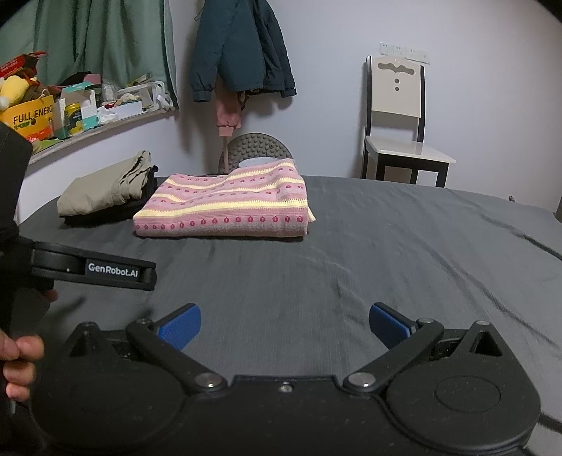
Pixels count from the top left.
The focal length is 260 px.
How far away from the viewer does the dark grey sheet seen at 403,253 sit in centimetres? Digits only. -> 30.8
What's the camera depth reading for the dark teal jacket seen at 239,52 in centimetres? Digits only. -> 93.1
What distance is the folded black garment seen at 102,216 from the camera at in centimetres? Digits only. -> 39.1
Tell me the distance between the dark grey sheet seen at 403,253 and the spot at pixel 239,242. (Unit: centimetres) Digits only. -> 20.8
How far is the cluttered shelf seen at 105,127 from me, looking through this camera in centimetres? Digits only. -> 67.4
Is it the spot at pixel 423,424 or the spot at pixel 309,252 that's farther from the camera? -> spot at pixel 309,252
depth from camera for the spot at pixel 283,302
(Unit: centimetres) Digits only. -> 24.6
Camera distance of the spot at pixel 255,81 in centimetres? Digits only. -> 105.0
